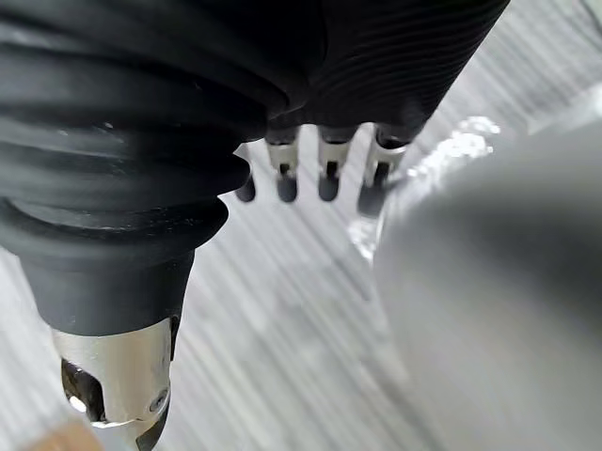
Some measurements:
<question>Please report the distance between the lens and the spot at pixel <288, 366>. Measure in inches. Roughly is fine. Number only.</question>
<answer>26</answer>
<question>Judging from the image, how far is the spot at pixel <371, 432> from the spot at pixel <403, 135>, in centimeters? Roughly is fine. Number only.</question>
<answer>66</answer>
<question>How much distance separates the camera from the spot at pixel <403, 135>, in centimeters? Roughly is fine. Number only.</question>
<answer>13</answer>
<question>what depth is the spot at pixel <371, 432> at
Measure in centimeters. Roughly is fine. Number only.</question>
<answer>60</answer>
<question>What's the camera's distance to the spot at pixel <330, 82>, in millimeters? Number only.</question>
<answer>79</answer>
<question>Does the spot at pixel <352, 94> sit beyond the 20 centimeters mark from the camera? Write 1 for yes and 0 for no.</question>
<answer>0</answer>
